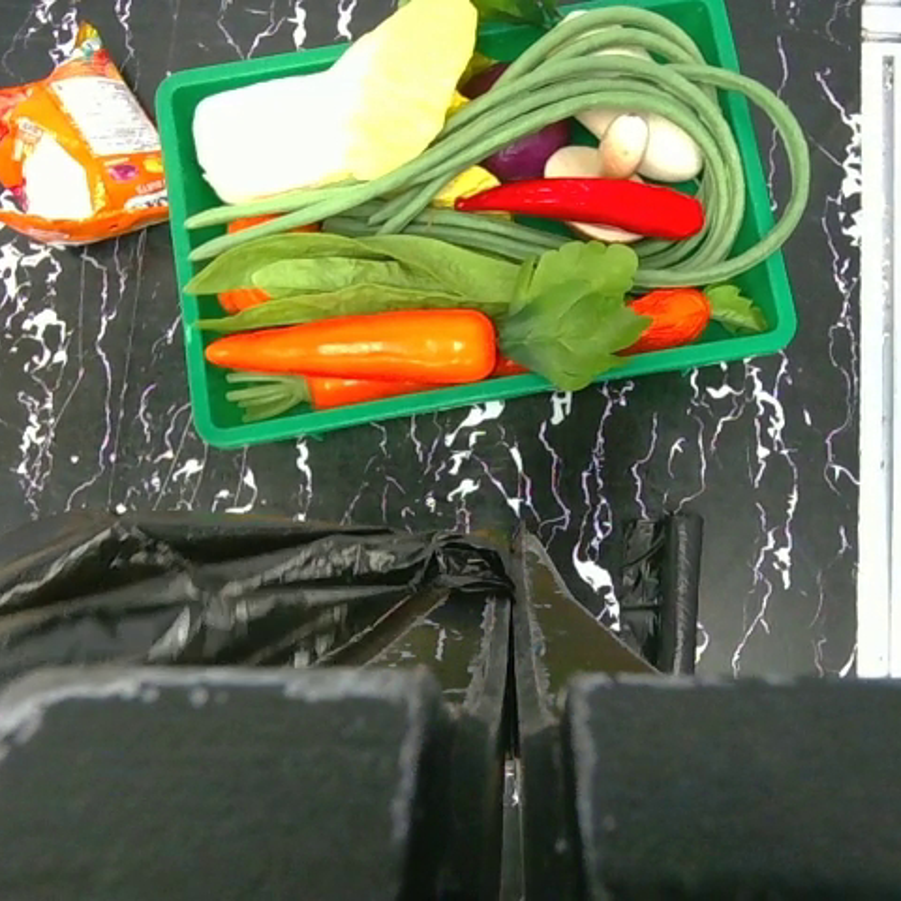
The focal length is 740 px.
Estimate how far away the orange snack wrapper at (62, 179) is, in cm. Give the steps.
Actual size ≈ 11.5 cm
Edge pixels: (23, 84), (88, 242)
Size in pixels = √((88 − 23)² + (242 − 84)²) = 171 px
Depth = focal length × actual size ÷ size in pixels = 740 × 11.5 ÷ 171 = 49.8 cm
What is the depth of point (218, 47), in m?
0.539
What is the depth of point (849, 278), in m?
0.515
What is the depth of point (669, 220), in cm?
46.7
